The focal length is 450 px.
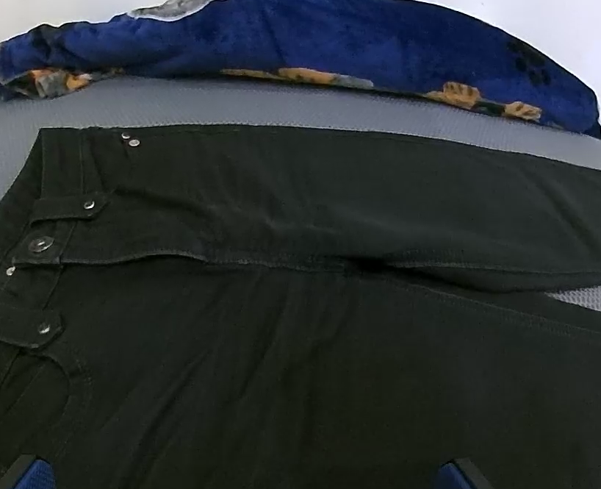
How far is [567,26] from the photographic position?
0.459 metres

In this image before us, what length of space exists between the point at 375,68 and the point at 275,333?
32.0 cm

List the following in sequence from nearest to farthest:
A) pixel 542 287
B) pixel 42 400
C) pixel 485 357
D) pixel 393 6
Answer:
pixel 42 400
pixel 485 357
pixel 542 287
pixel 393 6

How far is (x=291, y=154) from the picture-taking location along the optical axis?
0.345m

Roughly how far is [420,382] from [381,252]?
0.089 meters

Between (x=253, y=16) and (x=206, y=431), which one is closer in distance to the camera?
(x=206, y=431)

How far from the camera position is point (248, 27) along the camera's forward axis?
0.428m

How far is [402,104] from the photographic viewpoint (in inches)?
18.52

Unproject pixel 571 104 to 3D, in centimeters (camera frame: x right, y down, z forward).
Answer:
(31.9, -17.7, 44.7)

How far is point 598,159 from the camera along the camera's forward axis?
17.94 inches

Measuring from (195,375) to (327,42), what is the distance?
14.00 inches

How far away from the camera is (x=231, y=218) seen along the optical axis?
29.2 centimetres

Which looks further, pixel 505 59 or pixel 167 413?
pixel 505 59

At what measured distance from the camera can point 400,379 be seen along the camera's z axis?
0.754ft

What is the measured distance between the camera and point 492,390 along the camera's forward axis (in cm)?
22.8

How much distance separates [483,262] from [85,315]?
0.256 metres

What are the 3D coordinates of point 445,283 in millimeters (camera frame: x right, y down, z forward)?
(95, 23, 285)

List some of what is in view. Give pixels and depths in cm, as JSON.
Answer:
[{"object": "blue blanket", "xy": [315, 39], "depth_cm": 43.1}, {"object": "pants", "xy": [315, 359], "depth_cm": 23.7}]
